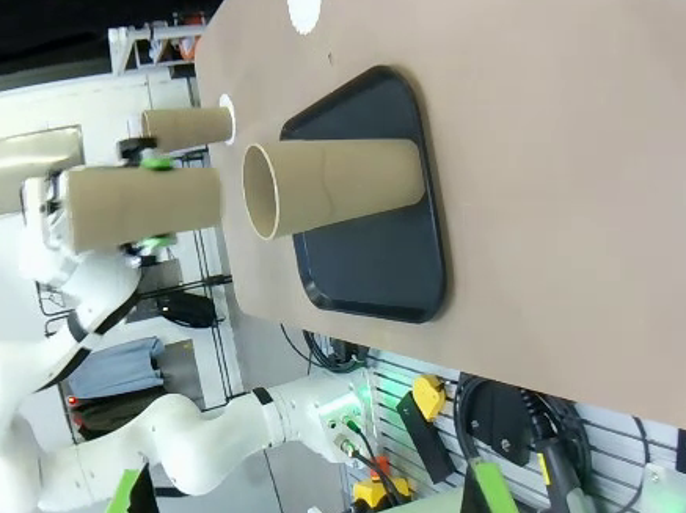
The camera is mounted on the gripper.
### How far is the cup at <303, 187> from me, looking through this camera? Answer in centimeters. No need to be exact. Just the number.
46

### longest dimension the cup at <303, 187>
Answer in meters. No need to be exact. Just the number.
0.17

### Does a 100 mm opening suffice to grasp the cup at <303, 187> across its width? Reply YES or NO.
YES

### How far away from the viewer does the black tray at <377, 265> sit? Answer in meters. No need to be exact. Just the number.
0.64

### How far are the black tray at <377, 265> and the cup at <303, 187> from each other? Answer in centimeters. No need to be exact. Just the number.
21

